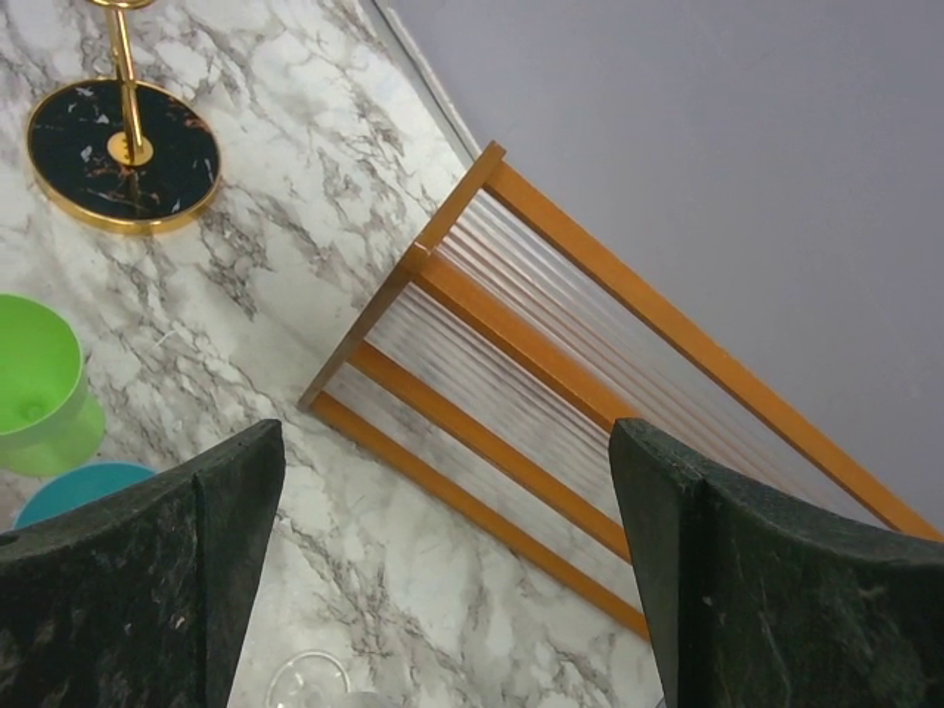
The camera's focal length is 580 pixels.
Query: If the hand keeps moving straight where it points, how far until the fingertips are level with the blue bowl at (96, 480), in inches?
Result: 2.8 inches
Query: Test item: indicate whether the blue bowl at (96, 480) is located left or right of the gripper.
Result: Left
